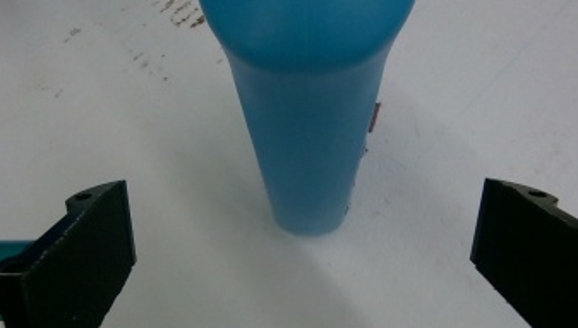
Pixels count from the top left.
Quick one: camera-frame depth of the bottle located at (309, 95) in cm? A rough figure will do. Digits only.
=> 9
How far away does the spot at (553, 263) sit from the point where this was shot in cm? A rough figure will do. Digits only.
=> 8
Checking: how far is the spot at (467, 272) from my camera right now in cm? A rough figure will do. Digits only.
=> 21
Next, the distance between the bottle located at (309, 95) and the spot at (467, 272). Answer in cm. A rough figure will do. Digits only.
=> 17
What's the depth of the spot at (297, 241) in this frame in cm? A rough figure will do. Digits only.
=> 22
